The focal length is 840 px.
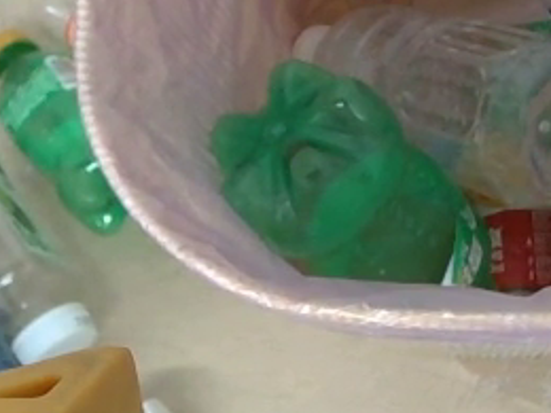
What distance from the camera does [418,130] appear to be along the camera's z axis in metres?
0.318

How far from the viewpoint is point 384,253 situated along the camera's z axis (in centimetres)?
27.4

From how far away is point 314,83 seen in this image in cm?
26.5

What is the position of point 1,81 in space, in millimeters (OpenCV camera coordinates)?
(-166, -78, 530)

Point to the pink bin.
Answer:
(354, 303)

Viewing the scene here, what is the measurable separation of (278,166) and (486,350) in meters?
0.247

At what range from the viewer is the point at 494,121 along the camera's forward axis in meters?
0.290

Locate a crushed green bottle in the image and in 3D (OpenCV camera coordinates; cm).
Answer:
[342,174], at (2.0, -1.0, 25.0)

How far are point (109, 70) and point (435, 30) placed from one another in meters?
0.156

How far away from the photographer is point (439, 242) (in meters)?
0.294

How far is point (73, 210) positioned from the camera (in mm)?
485

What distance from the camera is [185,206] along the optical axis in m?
0.204

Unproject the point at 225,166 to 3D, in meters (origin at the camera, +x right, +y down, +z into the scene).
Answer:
(-0.015, -0.013, 0.270)

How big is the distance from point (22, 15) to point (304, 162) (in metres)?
0.395

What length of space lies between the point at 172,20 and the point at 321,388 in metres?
0.274

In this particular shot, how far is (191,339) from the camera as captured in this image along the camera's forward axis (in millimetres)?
496
